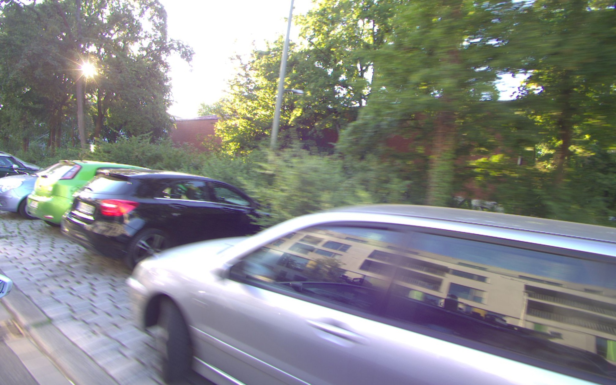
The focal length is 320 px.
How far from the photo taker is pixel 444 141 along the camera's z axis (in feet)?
16.8

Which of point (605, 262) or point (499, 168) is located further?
point (499, 168)

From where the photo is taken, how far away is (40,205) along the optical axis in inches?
231

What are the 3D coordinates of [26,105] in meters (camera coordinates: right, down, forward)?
(-14.97, -4.86, 16.74)

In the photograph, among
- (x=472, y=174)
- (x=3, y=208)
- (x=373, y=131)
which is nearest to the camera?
(x=373, y=131)

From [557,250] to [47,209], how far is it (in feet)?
24.1

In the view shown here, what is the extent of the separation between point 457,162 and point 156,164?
1033 centimetres

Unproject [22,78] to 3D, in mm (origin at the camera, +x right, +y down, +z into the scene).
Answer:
(-11736, -4840, 12934)

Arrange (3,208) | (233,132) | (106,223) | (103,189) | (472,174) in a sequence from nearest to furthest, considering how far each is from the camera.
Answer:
(106,223)
(103,189)
(472,174)
(3,208)
(233,132)

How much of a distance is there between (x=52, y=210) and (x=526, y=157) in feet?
34.8

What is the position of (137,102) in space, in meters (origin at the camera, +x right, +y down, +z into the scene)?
(-9.96, -5.47, 18.35)

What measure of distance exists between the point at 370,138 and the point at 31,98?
19.4m

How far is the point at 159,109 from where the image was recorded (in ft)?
65.9

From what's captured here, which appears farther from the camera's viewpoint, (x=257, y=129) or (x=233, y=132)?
(x=233, y=132)

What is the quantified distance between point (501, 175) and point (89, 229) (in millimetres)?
8016

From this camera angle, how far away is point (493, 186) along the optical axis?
6099mm

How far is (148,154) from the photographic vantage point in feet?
40.2

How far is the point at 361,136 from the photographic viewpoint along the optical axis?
21.5ft

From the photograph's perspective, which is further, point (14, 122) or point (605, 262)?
point (14, 122)

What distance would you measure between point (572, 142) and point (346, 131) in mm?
4376

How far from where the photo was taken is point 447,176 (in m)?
5.10

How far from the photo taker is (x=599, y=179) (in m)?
13.8

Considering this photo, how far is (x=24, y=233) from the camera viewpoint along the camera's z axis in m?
6.24
